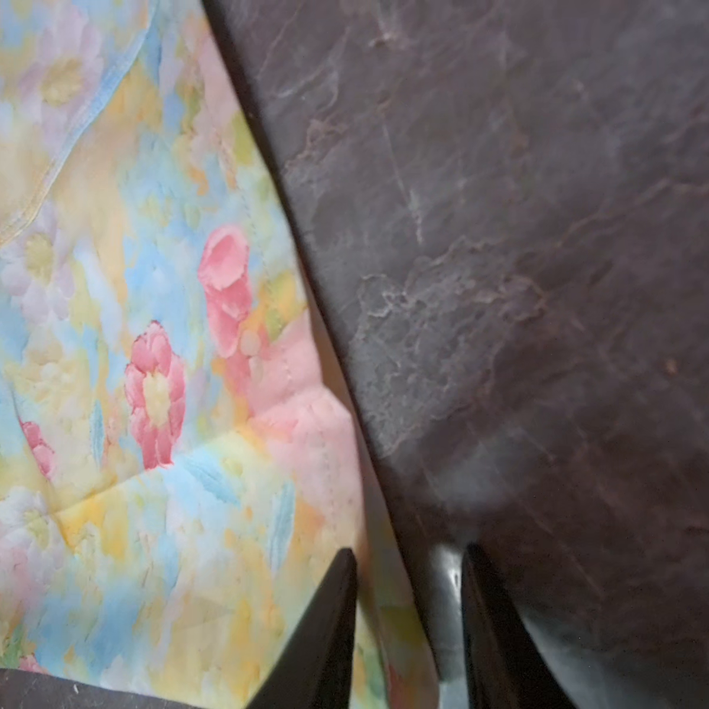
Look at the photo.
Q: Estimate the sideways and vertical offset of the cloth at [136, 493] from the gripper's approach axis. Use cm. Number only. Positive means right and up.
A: [-10.3, -3.2]
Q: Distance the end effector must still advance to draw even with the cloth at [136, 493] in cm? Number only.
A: 5.5
